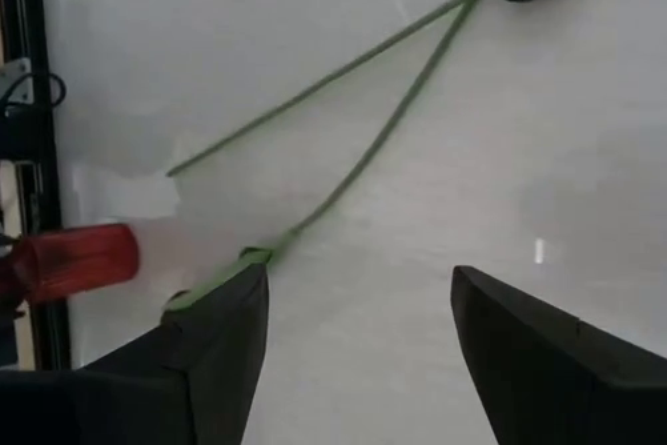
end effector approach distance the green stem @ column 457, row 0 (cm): 15
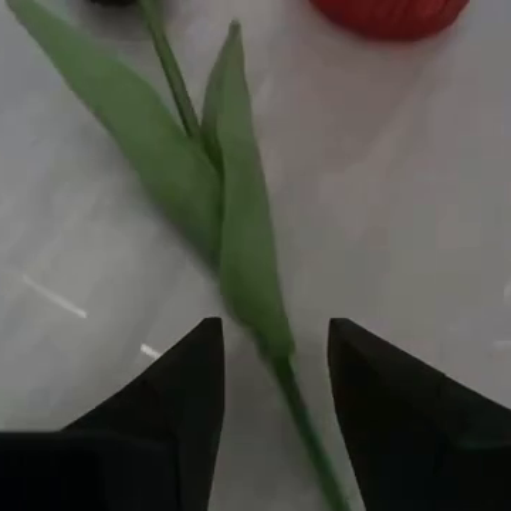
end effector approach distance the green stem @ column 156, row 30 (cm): 7
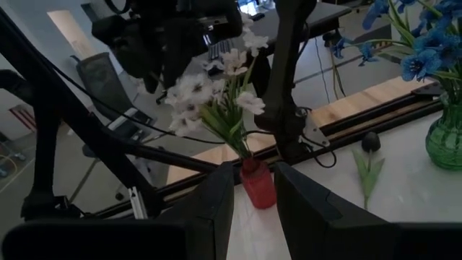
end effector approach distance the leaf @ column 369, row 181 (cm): 28
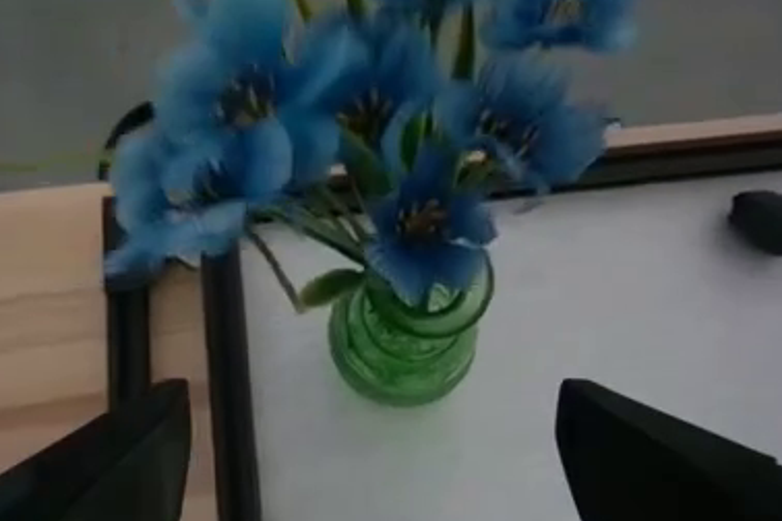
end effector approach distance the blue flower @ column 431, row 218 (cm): 11
